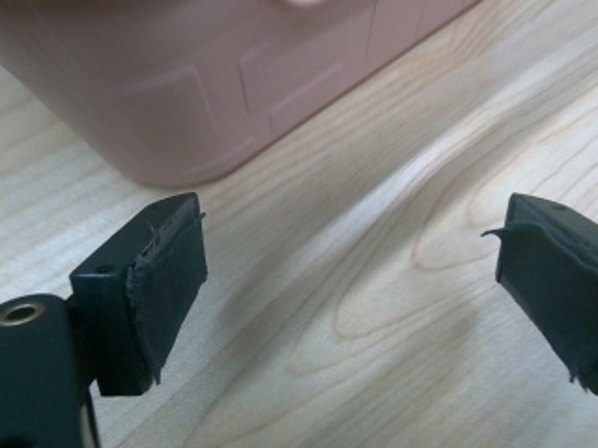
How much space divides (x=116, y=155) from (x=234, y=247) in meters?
0.040

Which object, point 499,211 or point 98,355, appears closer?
point 98,355

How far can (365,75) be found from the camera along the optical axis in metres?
0.138

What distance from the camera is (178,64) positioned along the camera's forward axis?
0.270 feet

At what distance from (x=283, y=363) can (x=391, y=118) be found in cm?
8.6

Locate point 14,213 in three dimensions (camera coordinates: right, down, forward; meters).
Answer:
(-0.088, -0.003, 0.131)

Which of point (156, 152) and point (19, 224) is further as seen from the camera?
point (19, 224)

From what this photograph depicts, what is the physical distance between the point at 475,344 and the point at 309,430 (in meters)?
0.049

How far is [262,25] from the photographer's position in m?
0.088

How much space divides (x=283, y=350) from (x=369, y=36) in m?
0.094

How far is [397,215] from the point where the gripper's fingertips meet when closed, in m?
0.018

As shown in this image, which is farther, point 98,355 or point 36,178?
point 36,178

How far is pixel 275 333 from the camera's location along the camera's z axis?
0.111 metres

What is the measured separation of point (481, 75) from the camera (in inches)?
5.57

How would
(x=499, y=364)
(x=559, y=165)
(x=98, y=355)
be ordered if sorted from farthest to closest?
1. (x=559, y=165)
2. (x=499, y=364)
3. (x=98, y=355)

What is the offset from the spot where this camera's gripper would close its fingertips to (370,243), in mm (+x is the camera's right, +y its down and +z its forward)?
(5, 4, 8)

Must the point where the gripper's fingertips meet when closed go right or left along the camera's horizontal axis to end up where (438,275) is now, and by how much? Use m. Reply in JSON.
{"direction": "right", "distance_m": 0.023}

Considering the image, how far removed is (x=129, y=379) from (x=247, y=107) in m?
0.069

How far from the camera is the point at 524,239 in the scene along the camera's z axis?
0.088 metres

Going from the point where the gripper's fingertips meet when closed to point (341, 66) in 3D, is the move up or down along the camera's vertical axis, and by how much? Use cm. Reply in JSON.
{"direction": "up", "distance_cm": 5.0}

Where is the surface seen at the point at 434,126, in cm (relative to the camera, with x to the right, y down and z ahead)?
(4.6, -3.3, 13.4)

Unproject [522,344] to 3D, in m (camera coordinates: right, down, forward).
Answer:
(0.060, 0.032, 0.105)

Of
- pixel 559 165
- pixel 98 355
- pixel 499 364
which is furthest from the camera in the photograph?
pixel 559 165

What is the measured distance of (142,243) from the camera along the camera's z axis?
3.06 inches

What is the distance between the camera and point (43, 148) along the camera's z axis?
140 millimetres

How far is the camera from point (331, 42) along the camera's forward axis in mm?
109

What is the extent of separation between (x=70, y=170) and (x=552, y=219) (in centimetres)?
13.9
